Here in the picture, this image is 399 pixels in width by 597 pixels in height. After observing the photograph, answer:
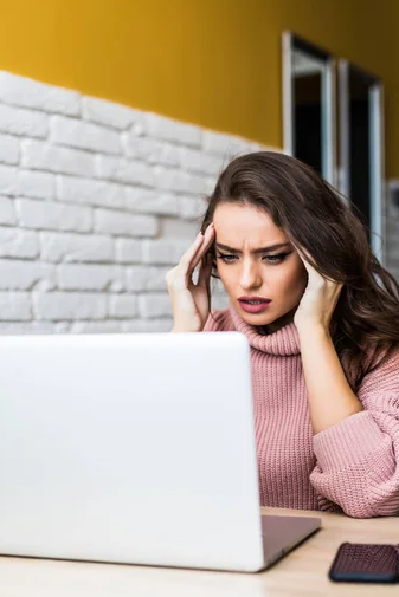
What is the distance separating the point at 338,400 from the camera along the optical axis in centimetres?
159

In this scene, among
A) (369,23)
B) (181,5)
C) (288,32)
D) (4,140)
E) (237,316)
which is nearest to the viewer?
(237,316)

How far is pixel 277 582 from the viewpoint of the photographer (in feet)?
3.45

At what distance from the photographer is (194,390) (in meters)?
1.06

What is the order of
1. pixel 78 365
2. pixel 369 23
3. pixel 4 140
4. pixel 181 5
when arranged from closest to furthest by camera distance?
pixel 78 365 < pixel 4 140 < pixel 181 5 < pixel 369 23

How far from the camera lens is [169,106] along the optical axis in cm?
300

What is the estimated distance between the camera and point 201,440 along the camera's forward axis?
1.06 meters

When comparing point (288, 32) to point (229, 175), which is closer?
point (229, 175)

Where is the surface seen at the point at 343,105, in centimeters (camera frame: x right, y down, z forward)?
(63, -84, 419)

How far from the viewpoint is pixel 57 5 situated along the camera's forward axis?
8.32 ft

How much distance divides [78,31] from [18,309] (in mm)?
805

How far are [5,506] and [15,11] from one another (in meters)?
1.57

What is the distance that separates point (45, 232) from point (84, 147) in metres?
0.30

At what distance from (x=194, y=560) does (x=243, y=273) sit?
764 millimetres

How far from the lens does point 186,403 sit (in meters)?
1.06

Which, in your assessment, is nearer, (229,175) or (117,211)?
(229,175)

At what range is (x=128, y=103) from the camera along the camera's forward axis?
281 cm

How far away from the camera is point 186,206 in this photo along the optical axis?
306cm

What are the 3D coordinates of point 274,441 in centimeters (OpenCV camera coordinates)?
(14, 26, 174)

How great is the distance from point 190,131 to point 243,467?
2.14 m

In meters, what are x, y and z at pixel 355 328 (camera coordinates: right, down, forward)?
(0.30, 0.06, 1.83)

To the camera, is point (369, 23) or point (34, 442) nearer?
point (34, 442)

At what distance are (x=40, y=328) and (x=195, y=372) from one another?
1452 mm
